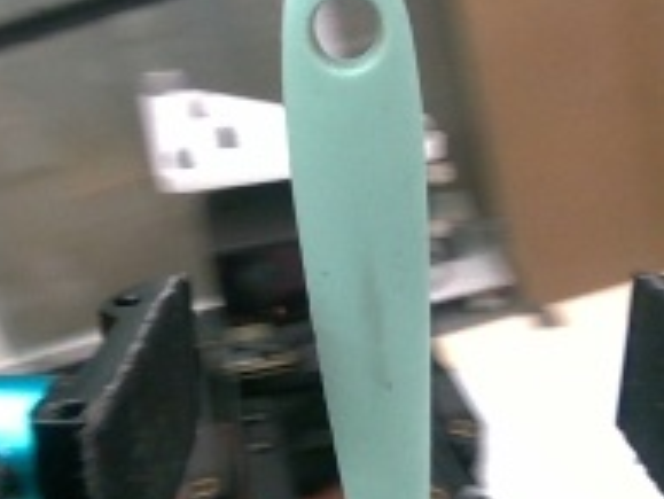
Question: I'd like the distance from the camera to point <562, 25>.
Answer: 1.7 m

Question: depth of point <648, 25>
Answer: 1.7 m

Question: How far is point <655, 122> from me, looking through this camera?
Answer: 1.7 m

